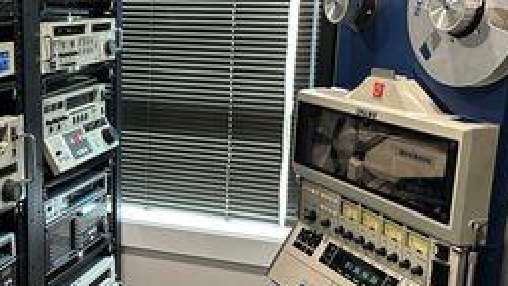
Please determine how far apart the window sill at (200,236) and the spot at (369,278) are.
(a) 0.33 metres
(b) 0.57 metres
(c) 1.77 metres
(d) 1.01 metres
c

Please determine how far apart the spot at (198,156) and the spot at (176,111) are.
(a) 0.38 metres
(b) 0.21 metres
b

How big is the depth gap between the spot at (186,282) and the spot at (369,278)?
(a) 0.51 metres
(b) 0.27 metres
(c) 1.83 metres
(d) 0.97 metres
c

